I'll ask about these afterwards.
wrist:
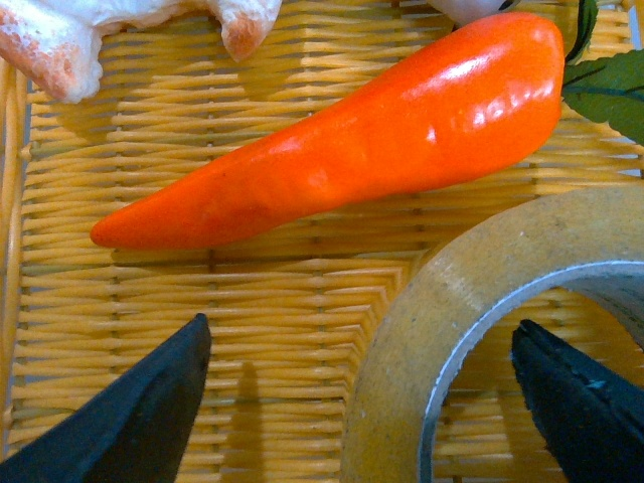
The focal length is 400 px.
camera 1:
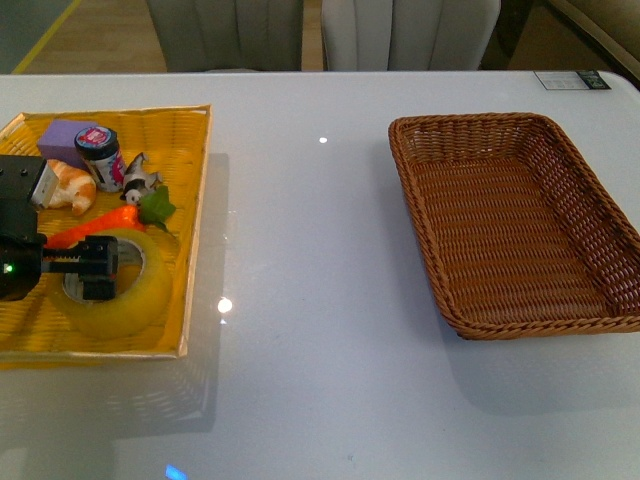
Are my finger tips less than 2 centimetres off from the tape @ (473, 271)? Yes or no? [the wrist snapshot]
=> no
